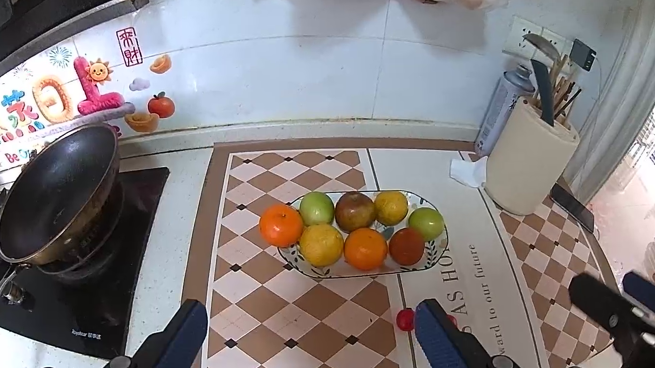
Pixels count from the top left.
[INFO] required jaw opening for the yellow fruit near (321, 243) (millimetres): 60
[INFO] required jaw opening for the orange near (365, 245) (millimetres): 61
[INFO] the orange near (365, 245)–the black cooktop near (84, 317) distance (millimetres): 468
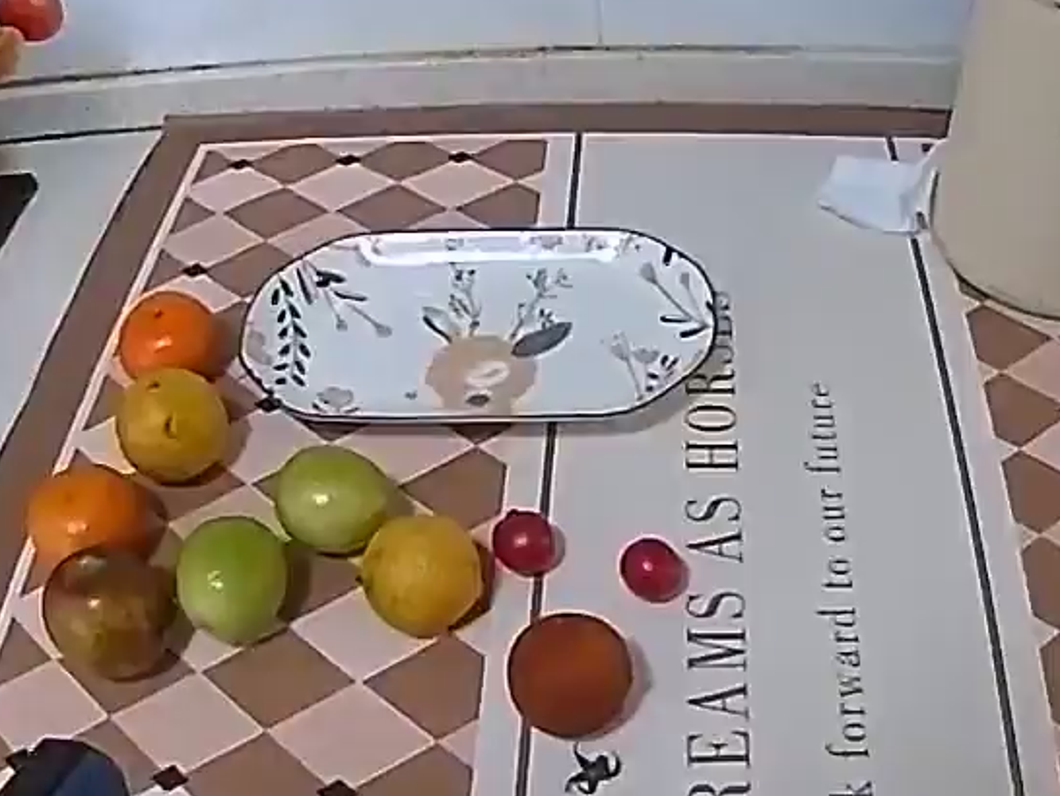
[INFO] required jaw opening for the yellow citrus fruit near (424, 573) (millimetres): 57
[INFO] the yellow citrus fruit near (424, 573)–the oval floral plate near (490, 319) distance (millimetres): 206
